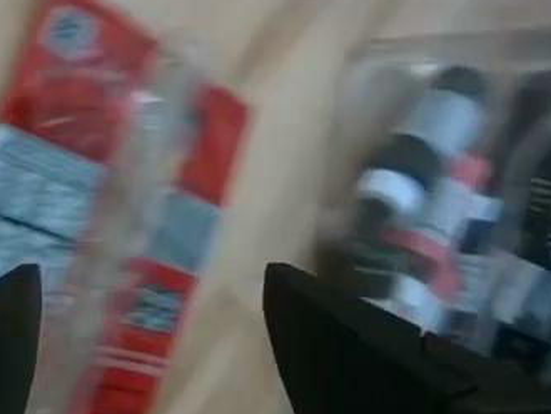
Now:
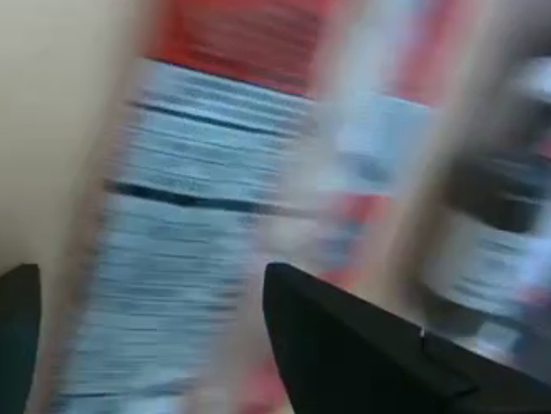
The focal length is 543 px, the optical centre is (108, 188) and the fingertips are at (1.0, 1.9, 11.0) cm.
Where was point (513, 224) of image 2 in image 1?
[375, 292]
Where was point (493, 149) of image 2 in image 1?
[346, 234]
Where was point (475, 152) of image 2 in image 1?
[331, 236]
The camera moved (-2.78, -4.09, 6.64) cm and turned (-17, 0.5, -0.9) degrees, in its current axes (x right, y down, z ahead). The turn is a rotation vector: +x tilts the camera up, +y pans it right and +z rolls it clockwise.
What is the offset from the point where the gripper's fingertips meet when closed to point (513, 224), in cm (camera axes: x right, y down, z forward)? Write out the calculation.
In image 1: (375, 292)
Lens distortion: small
Corrected for the turn = (375, 292) rotated by (17, -0.5, 0.9) degrees = (365, 133)
Parallax in x = 365 - 513 = -148 px
Pixels from centre = 365 - 108 = 257 px
Depth = (focal length * move right - pixels from centre * move ahead) / parallax = (543 * (-2.78) - 257 * 6.64) / (-148) = (-1509.54 - 1706.48) / (-148) = -3216.02 / (-148) = 21.7 cm
Right of the camera ≈ 16.4 cm
Down from the camera ≈ 1.5 cm
Offset = (right, down, depth) - fingertips = (16.4, 1.5, 21.7) - (1.0, 1.9, 11.0) = (15.4, -0.4, 10.7) cm
Would closing now pinch that exact spot? no
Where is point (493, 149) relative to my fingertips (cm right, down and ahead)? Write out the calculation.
In image 1: (346, 234)
Lens distortion: small
Corrected for the turn = (346, 234) rotated by (17, -0.5, 0.9) degrees = (345, 75)
Parallax in x = 345 - 493 = -148 px
Pixels from centre = 345 - 108 = 237 px
Depth = (focal length * move right - pixels from centre * move ahead) / parallax = (543 * (-2.78) - 237 * 6.64) / (-148) = (-1509.54 - 1573.68) / (-148) = -3083.22 / (-148) = 20.8 cm
Right of the camera ≈ 14.9 cm
Down from the camera ≈ -1.5 cm
Offset = (right, down, depth) - fingertips = (14.9, -1.5, 20.8) - (1.0, 1.9, 11.0) = (13.9, -3.4, 9.8) cm
Would closing now pinch that exact spot? no
